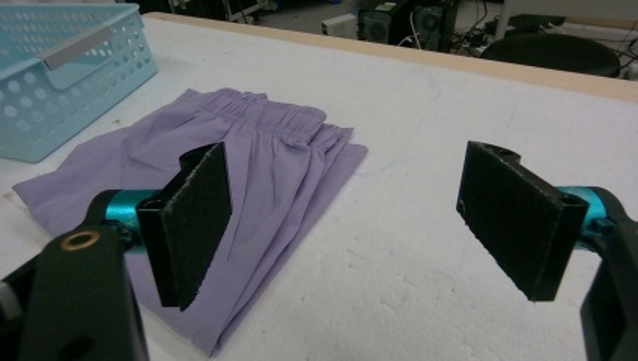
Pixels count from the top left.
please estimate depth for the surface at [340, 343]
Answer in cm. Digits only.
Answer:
17.4
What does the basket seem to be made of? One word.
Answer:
Plastic
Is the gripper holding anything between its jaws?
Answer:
No, the jaws are empty.
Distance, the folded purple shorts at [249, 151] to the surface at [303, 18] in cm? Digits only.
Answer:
250.7
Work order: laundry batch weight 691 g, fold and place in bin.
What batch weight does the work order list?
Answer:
The work order lists a batch weight of 691 g.
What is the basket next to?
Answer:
The basket is next to the purple garment on the table.
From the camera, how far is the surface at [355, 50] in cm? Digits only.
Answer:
45.5
